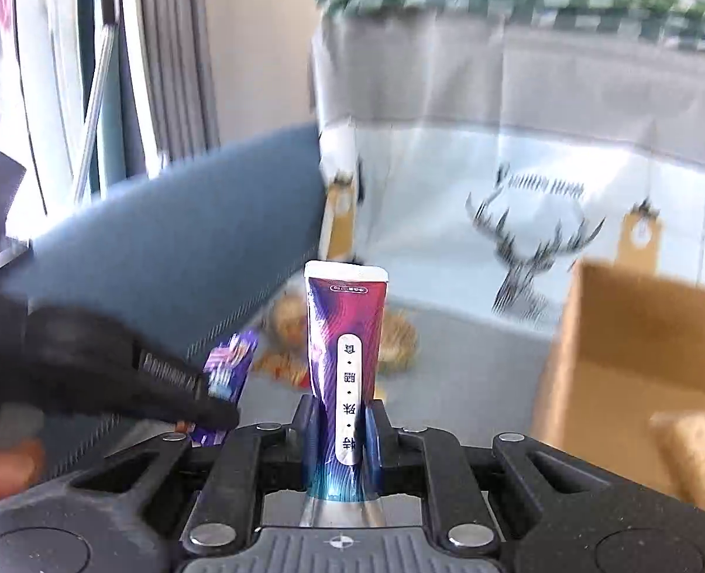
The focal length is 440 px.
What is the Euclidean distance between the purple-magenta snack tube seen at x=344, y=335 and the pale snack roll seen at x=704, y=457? ~0.298 m.
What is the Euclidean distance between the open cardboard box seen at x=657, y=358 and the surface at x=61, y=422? ~0.500 m.
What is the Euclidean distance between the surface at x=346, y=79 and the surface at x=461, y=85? ~0.163 m.
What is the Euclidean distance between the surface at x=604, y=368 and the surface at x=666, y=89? ~0.398 m.
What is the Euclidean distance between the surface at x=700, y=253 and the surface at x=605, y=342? ~0.272 m.
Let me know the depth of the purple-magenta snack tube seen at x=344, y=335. ~0.119 m.
